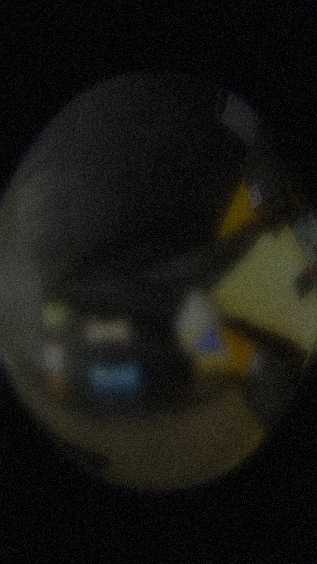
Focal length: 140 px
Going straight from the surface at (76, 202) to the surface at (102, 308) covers 64.5 centimeters.
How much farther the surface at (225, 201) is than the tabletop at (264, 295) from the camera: 20.6 centimeters.
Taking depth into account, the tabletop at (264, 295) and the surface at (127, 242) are 66.4 centimeters apart.
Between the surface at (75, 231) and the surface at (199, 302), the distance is 67.8 centimeters.
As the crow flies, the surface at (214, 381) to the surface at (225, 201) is 73.9 centimeters.
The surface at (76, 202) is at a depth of 39.5 centimeters.
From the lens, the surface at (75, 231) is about 49.2 centimeters away.
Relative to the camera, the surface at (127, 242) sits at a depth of 62.6 centimeters.
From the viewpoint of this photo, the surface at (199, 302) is 52.4 centimeters away.
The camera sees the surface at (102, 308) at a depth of 81.5 centimeters.
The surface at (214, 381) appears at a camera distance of 32.3 centimeters.
